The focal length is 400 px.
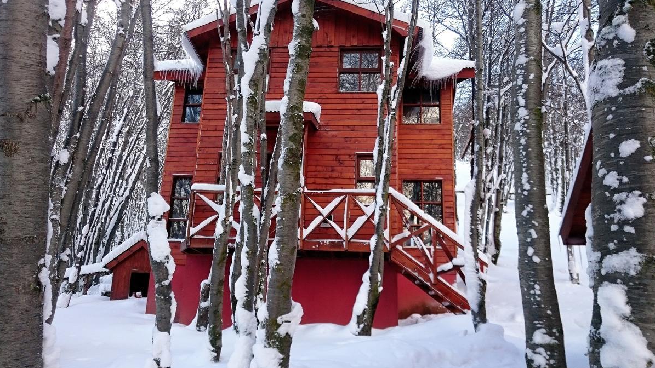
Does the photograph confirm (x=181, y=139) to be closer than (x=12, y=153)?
No

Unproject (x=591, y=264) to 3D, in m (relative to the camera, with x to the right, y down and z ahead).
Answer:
(1.50, 0.46, 2.25)

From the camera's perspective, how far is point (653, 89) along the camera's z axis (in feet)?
6.87

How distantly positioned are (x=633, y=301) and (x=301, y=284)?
7.56 m

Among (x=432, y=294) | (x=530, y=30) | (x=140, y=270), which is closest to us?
(x=530, y=30)

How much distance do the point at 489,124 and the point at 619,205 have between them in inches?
412

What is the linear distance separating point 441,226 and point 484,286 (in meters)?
2.23

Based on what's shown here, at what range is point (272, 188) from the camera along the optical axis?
540cm

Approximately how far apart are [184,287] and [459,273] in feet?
21.2

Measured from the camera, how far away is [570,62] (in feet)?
46.5

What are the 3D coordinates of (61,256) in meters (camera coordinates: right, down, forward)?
(-3.20, 0.87, 4.76)

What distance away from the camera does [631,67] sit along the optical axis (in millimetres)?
2164

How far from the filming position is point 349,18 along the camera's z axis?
11025mm

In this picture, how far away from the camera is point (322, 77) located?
35.4ft

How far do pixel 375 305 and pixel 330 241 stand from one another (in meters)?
1.79

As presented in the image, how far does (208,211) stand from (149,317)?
3317 millimetres

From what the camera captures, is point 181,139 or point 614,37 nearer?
point 614,37

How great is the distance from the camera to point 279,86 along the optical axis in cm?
1072

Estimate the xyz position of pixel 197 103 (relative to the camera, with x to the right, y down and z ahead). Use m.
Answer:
(-4.10, -2.54, 12.49)

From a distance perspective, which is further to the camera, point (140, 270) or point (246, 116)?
point (140, 270)

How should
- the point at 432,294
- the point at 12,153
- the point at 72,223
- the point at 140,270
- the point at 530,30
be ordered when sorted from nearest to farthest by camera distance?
the point at 12,153 < the point at 530,30 < the point at 72,223 < the point at 432,294 < the point at 140,270

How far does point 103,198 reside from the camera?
16.3 m

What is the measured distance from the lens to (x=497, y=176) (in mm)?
13350
